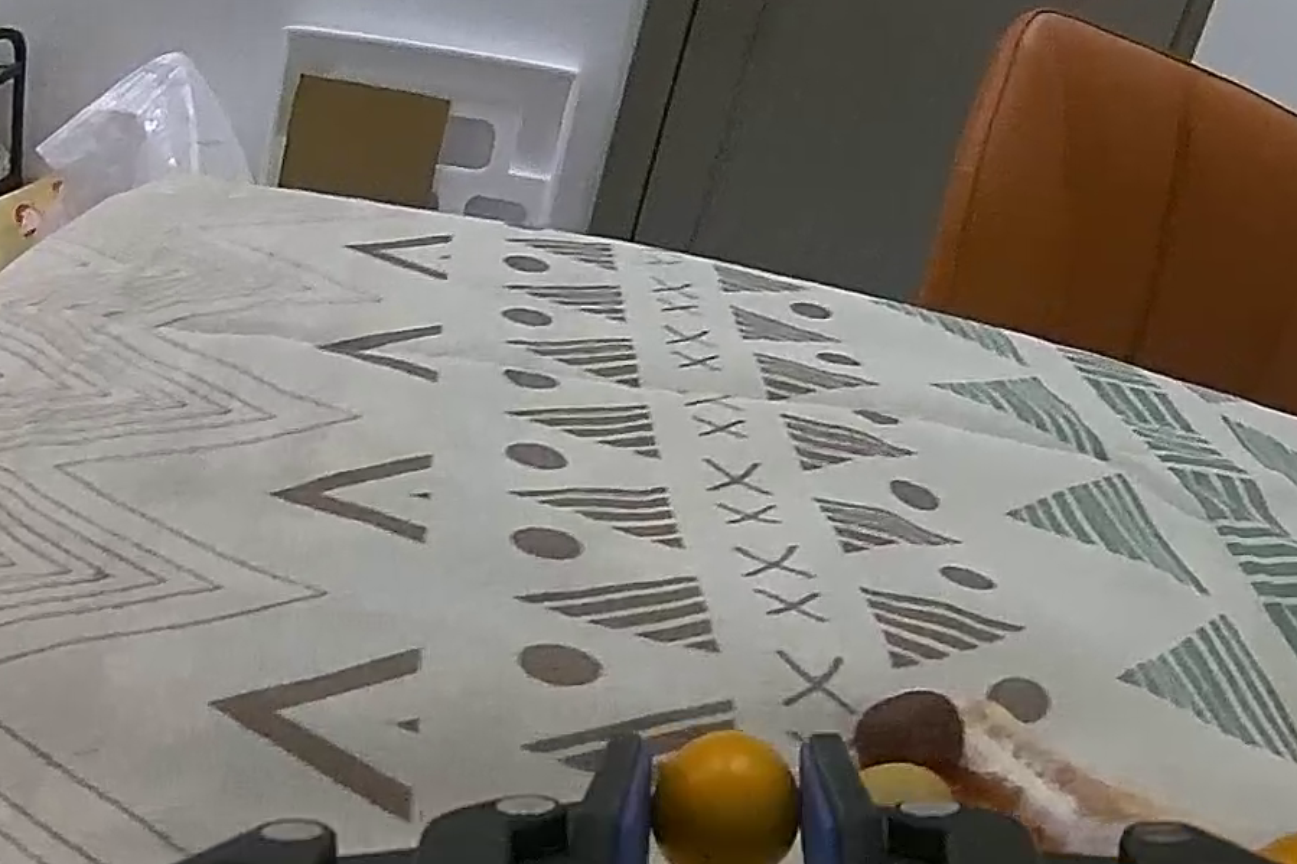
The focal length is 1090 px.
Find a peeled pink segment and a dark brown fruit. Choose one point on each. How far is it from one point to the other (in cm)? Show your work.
Peeled pink segment: at (1059, 801), depth ≈ 23.6 cm
Dark brown fruit: at (915, 729), depth ≈ 24.0 cm
Difference in the image plane ≈ 3.8 cm
Depth difference = 24.0 - 23.6 = 0.4 cm
Distance = √(difference in the image plane² + depth difference²) = √(3.8² + 0.4²) = 3.8 cm
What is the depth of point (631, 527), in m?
0.301
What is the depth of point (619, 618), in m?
0.266
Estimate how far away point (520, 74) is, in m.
1.501
